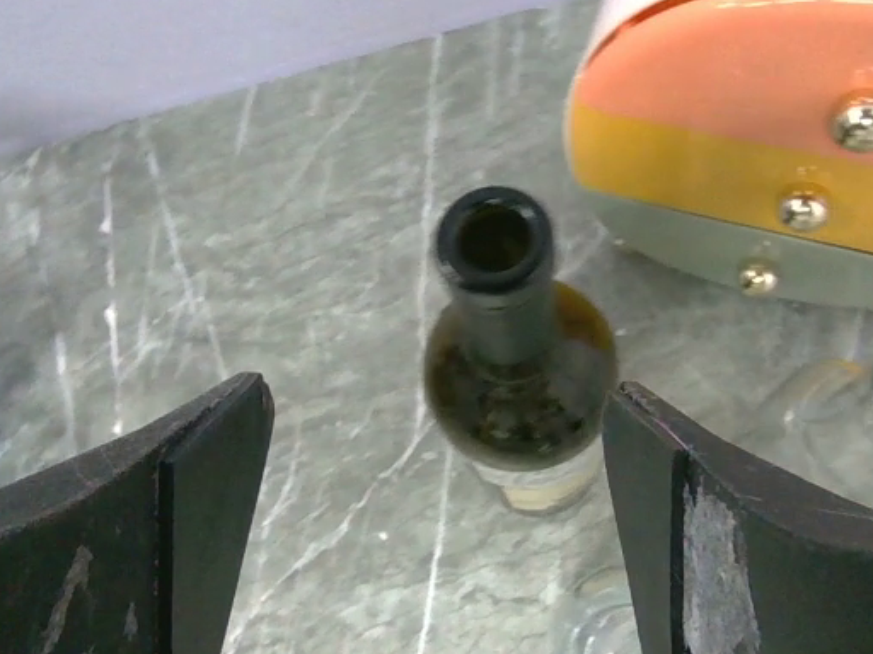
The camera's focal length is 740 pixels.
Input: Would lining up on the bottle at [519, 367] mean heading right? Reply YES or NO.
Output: YES.
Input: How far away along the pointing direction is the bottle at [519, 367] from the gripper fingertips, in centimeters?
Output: 5.3 cm.
